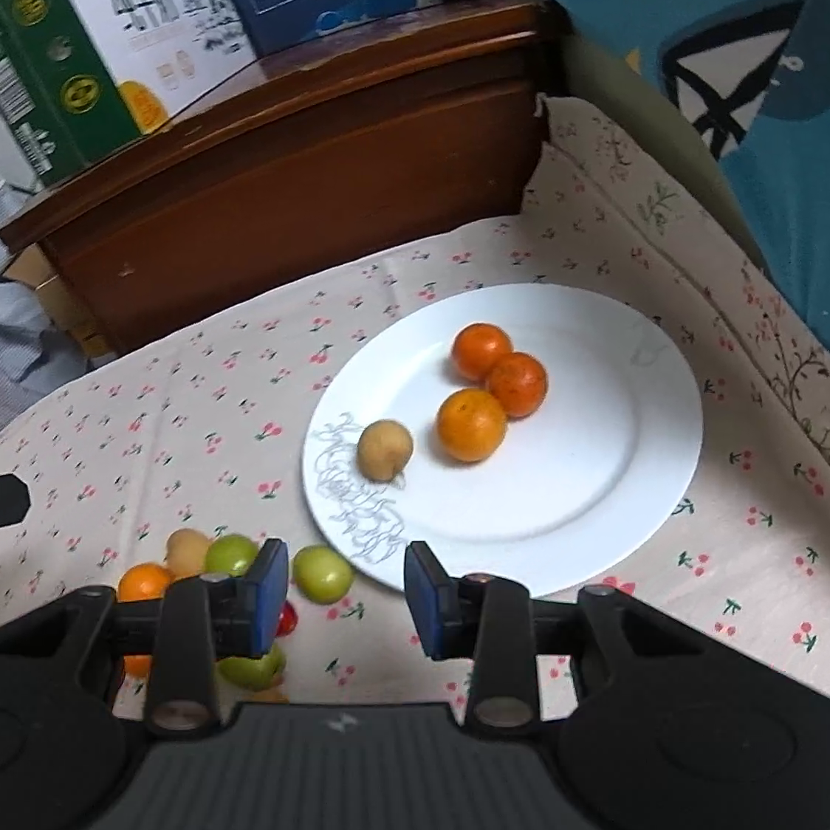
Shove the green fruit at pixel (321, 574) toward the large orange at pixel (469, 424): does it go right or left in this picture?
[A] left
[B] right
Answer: [B]
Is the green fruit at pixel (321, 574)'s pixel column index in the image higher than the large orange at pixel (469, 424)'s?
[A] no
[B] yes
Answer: [A]
